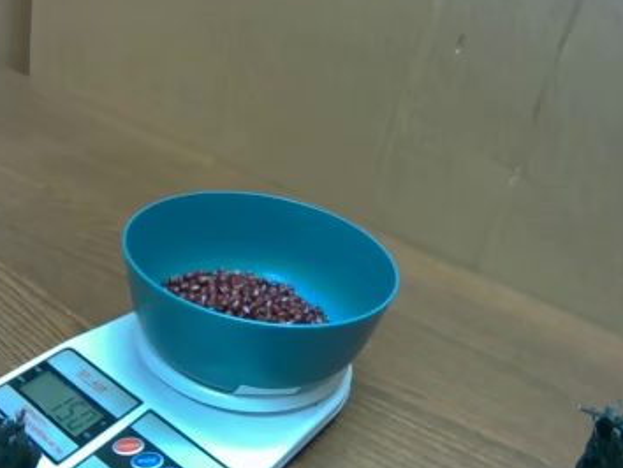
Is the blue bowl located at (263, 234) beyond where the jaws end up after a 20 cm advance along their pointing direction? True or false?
true

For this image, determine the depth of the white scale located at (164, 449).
30.0 cm

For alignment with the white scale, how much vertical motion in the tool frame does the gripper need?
15.7 cm down

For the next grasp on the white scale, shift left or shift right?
left

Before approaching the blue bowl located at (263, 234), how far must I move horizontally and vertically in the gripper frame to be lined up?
3.7 cm to the left, then 10.6 cm down

